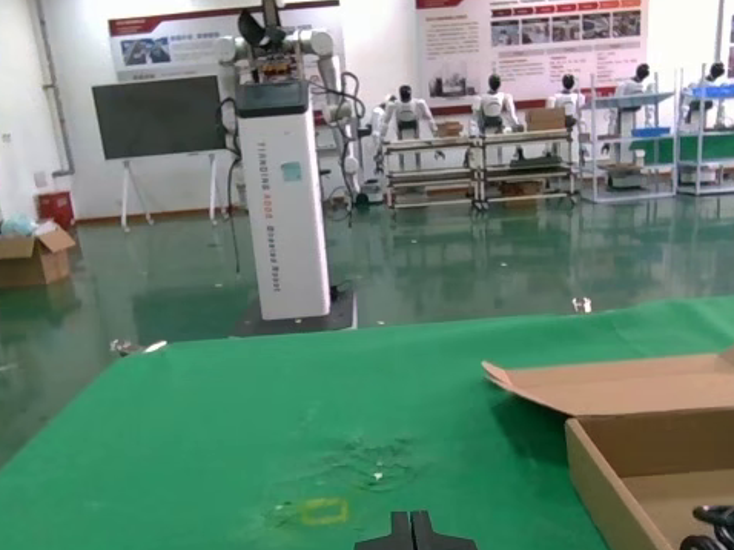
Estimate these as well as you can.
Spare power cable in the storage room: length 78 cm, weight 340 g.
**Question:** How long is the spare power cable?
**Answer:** The spare power cable is 78 cm long.

**Question:** how far away is the small box @ (624, 507) from point (418, 414)
**Answer:** 0.28 m

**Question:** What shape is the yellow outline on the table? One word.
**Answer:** Rectangle

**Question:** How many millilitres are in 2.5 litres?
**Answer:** There are 2500 millilitres in 2.5 litres.

**Question:** How far apart, point to point, are point (424, 169) and point (552, 74)?
**Answer:** 1.87 m

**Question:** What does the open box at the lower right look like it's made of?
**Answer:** It looks like brown cardboard.

**Question:** point (418, 414) or the small box @ (624, 507) nearer to camera
**Answer:** the small box @ (624, 507)

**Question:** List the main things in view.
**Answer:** There's a green-covered table, an open cardboard box, a tall white robot with arms, a dark screen on a stand, shelving, more robots at the back and posters on the wall.

